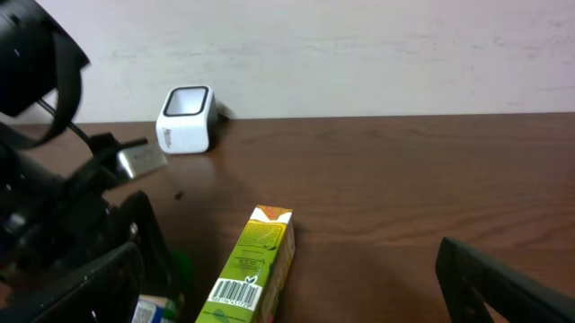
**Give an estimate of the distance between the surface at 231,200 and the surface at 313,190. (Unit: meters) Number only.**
0.111

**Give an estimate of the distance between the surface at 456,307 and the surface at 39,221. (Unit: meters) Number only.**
0.205

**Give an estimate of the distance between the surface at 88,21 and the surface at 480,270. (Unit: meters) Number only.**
0.703

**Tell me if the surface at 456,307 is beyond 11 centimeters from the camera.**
No.

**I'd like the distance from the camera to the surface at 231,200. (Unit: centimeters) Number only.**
39.0

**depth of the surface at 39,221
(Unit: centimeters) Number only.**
16.3

